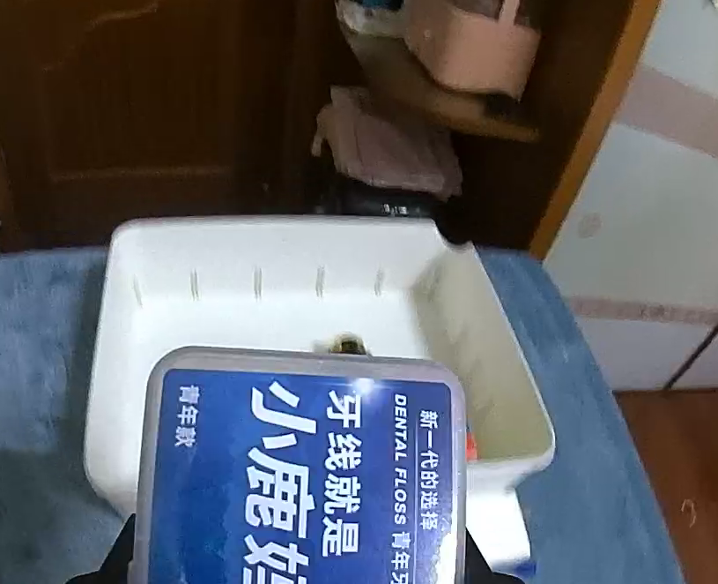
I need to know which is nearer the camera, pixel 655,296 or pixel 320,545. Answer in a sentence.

Measured from the camera, the closer of pixel 655,296 and pixel 320,545 is pixel 320,545.

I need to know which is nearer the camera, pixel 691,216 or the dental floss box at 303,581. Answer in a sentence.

Measured from the camera, the closer of pixel 691,216 and the dental floss box at 303,581 is the dental floss box at 303,581.

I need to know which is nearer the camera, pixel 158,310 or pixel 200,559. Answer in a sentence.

Measured from the camera, the closer of pixel 158,310 and pixel 200,559 is pixel 200,559.

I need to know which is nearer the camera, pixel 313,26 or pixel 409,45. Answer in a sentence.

Measured from the camera, the closer of pixel 313,26 and pixel 409,45 is pixel 409,45.

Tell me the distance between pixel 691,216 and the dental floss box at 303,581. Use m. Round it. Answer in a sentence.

Taking depth into account, pixel 691,216 and the dental floss box at 303,581 are 1.15 metres apart.

